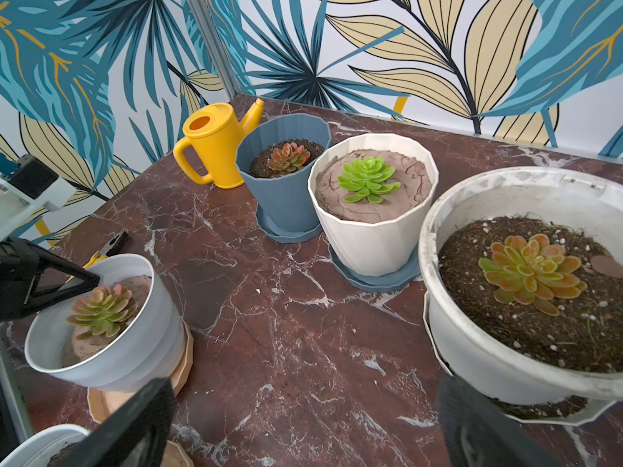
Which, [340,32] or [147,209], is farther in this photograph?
[147,209]

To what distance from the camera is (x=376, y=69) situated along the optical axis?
0.55 metres

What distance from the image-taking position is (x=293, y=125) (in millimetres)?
432

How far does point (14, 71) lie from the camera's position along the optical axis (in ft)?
1.60

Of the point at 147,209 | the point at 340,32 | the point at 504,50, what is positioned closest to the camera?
the point at 504,50

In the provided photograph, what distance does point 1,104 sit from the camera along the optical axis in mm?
492

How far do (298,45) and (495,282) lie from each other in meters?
0.59

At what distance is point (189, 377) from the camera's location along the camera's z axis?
351mm

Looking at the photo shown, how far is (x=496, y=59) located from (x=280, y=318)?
47.9 centimetres

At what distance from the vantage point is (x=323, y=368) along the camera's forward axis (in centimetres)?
32.5

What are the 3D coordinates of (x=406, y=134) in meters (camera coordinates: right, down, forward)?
(0.177, -0.173, 0.532)

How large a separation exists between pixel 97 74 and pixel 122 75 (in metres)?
0.05

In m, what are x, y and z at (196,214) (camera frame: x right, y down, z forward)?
(-0.221, -0.033, 0.531)

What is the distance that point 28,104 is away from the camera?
51.8 centimetres

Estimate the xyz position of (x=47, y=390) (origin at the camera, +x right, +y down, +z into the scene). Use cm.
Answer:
(-36.9, 20.5, 38.3)

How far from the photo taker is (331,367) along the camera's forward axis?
324mm

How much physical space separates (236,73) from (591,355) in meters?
0.88

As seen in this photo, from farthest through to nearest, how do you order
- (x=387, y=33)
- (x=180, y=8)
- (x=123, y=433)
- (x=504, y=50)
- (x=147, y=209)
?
1. (x=180, y=8)
2. (x=147, y=209)
3. (x=387, y=33)
4. (x=504, y=50)
5. (x=123, y=433)

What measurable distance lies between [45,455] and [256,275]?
0.862ft

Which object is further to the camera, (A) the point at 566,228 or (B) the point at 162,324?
(B) the point at 162,324

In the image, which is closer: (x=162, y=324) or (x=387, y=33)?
(x=162, y=324)

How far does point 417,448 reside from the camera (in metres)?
0.27

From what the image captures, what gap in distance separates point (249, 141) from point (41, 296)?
30.0 centimetres
